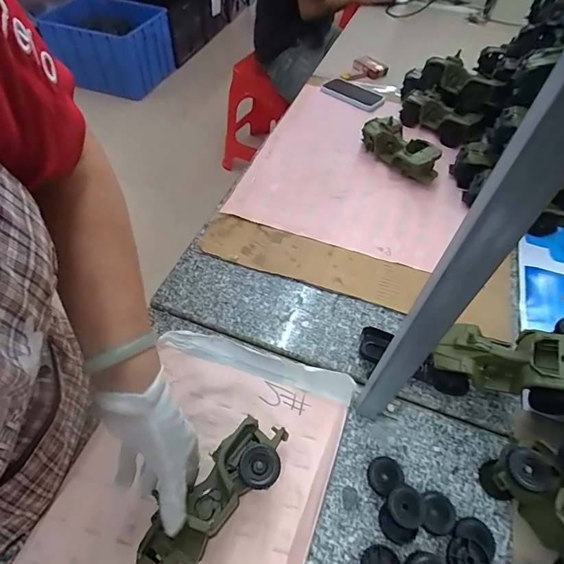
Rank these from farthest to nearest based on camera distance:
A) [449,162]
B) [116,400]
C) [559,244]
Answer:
1. [449,162]
2. [559,244]
3. [116,400]

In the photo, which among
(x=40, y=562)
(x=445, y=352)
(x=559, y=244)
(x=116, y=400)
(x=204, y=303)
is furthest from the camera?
(x=559, y=244)

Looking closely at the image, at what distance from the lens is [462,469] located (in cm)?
48.9

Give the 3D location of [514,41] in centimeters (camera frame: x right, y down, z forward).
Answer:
(57.7, -59.8, 95.1)

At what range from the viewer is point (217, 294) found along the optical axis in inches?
24.70

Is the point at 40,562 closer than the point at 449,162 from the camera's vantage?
Yes

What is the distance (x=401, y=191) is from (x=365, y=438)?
0.531 meters

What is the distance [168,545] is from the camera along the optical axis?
1.198 feet

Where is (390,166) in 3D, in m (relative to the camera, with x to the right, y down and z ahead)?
(0.242, -0.257, 0.850)

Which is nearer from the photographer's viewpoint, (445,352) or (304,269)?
(445,352)

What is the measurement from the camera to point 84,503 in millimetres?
440

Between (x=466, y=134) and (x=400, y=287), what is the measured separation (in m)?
0.488

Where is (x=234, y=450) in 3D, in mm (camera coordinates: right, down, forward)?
(-53, 186, 423)

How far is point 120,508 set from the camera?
1.439 feet

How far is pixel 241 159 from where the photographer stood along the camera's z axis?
6.525ft

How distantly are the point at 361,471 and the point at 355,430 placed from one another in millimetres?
50

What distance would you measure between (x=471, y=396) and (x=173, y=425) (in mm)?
421

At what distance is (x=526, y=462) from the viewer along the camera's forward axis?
43.0cm

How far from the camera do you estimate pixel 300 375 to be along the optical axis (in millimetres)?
538

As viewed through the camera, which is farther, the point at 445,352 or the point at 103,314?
the point at 445,352

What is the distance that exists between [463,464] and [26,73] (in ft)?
1.931

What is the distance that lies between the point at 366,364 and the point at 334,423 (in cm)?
10.1

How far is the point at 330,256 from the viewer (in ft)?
2.252
